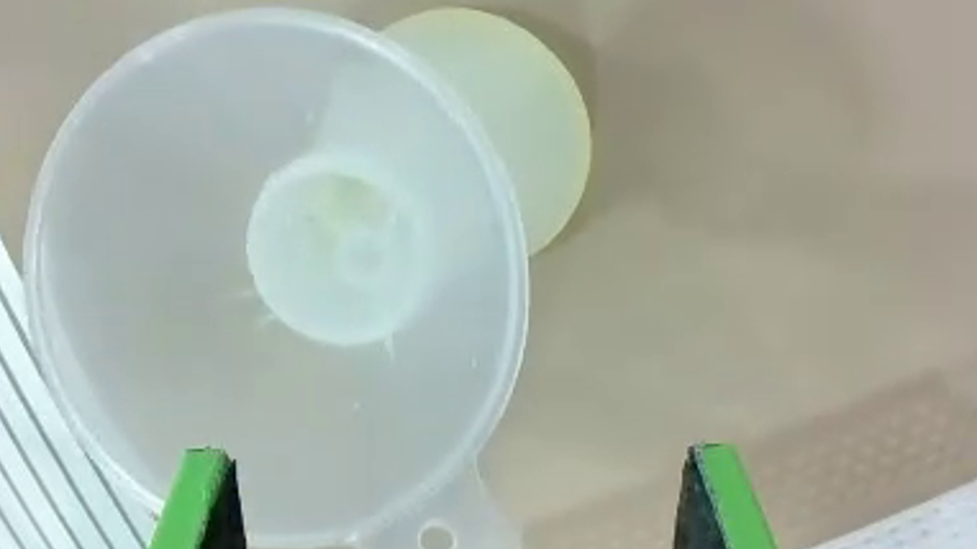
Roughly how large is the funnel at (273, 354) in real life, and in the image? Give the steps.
True size ≈ 9.9 cm
Edges: (266, 543), (288, 10)
Size in the image = √((288 - 266)² + (543 - 10)²) = 533 px
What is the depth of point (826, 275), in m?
0.352
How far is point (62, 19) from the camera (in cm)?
39.5
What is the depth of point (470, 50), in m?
0.343
